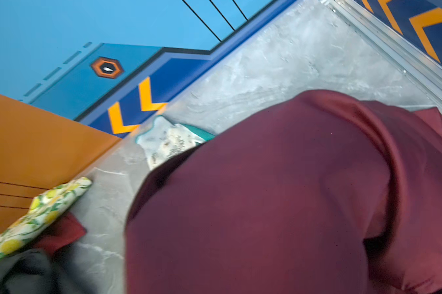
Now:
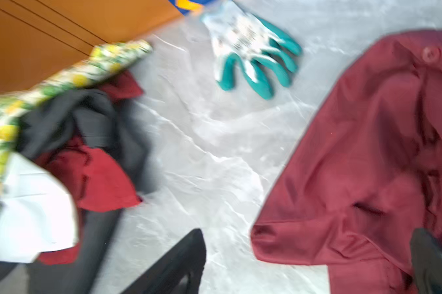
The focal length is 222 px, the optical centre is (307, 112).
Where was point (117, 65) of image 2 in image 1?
[53, 214]
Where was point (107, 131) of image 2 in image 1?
[45, 291]
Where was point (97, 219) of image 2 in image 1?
out of view
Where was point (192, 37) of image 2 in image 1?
[130, 159]
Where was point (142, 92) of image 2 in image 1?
[85, 231]
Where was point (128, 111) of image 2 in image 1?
[72, 257]
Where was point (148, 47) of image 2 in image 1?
[88, 182]
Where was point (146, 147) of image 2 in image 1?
[92, 292]
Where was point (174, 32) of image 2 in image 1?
[113, 158]
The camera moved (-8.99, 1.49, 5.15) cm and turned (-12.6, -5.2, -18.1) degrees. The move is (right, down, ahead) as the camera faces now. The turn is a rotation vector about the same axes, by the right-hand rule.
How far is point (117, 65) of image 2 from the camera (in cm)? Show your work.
In image 1: (53, 214)
Lens distortion: small, but non-square pixels can throw off triangulation
Depth by eye ≈ 41.0 cm
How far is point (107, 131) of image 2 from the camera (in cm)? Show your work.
In image 1: (45, 291)
Lens distortion: small, but non-square pixels can throw off triangulation
Depth by eye ≈ 34.2 cm
